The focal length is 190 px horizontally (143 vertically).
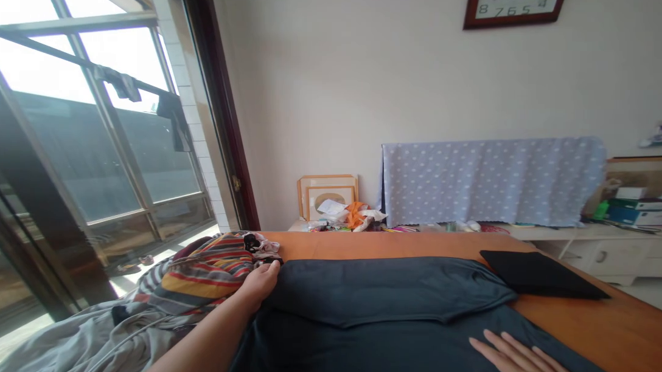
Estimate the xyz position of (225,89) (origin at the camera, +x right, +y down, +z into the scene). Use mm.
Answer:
(-615, -742, 1219)

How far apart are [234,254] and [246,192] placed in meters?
0.975

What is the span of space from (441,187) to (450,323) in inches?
45.00

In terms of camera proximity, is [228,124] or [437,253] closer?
[437,253]

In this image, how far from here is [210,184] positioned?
54.75 inches

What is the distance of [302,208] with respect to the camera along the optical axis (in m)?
1.633

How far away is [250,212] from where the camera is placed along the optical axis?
1.455 m

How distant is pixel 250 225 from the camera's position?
1.484 metres

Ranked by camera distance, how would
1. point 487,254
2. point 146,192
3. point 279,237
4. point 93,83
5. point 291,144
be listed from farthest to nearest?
point 146,192 → point 93,83 → point 291,144 → point 279,237 → point 487,254

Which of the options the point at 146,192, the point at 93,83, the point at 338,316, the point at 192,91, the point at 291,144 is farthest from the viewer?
the point at 146,192

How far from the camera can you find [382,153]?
4.082 feet

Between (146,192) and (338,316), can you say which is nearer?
(338,316)

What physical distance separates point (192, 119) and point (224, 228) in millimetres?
1024

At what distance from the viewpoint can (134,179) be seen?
7.453ft

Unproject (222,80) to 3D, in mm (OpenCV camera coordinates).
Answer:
(-620, -795, 1192)

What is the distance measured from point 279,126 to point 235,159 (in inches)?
19.90

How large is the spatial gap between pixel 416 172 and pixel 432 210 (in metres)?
0.376

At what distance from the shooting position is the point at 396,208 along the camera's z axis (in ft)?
4.358

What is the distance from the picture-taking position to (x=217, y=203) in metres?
1.443

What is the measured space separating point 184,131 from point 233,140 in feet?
4.521

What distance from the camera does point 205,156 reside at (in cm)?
133.0

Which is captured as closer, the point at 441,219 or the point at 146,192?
the point at 441,219

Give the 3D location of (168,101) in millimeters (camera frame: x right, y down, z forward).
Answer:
(-1567, -1063, 2000)
